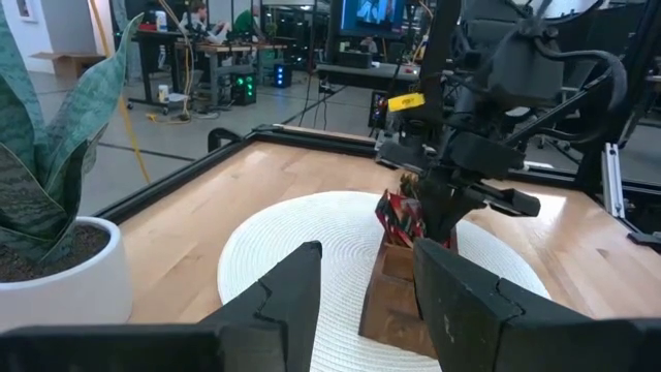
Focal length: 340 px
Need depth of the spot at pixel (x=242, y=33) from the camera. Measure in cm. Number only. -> 399.1
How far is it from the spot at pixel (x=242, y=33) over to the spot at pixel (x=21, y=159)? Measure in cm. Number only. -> 429.8
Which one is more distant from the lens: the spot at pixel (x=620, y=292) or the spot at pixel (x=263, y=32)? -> spot at pixel (x=263, y=32)
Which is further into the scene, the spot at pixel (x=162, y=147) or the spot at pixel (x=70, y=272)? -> spot at pixel (x=162, y=147)
